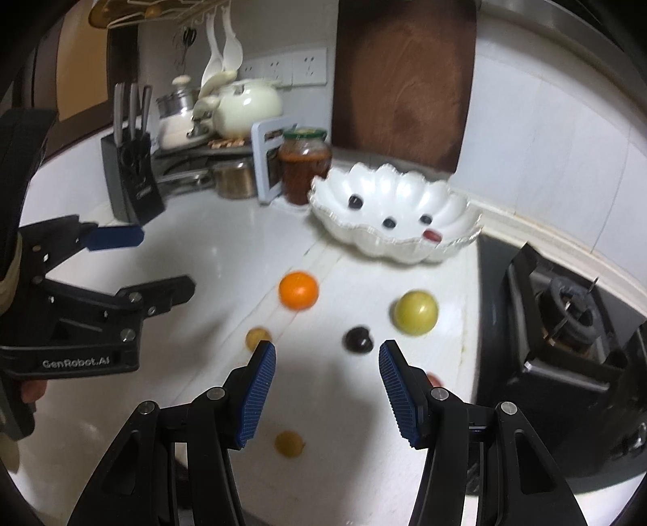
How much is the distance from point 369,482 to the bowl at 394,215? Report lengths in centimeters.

Approx. 41.2 centimeters.

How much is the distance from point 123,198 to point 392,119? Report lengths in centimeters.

Approx. 58.5 centimeters.

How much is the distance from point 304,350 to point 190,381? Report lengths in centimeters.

Approx. 12.3 centimeters.

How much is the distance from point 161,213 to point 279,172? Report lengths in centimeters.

Approx. 30.1 centimeters.

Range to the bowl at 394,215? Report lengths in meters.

Approx. 0.437 meters.

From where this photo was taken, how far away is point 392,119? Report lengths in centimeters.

Approx. 39.4 centimeters.

